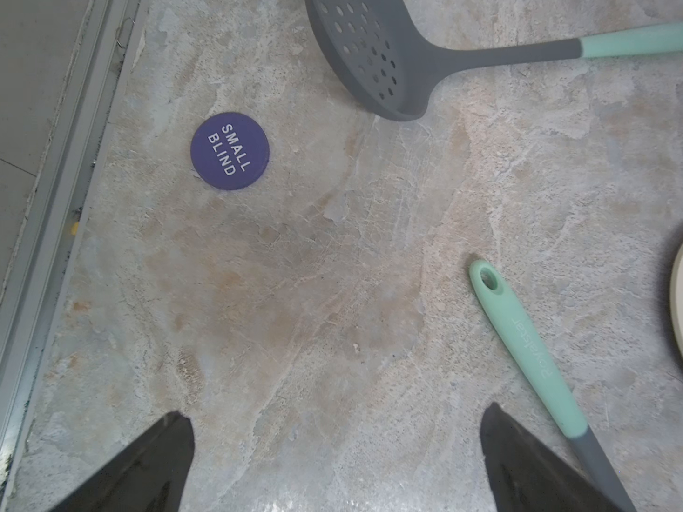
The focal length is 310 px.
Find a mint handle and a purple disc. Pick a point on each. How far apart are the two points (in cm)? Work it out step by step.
Mint handle: pixel (669, 37), depth ≈ 22.8 cm
Purple disc: pixel (228, 146), depth ≈ 19.2 cm
Gap across the image ≈ 32.0 cm
Depth gap = 22.8 − 19.2 = 3.6 cm
Distance = √(gap across the image² + depth gap²) = √(32.0² + 3.6²) = 32.2 cm
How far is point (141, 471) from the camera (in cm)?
7.1
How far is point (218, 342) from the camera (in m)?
0.176
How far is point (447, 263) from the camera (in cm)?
19.5
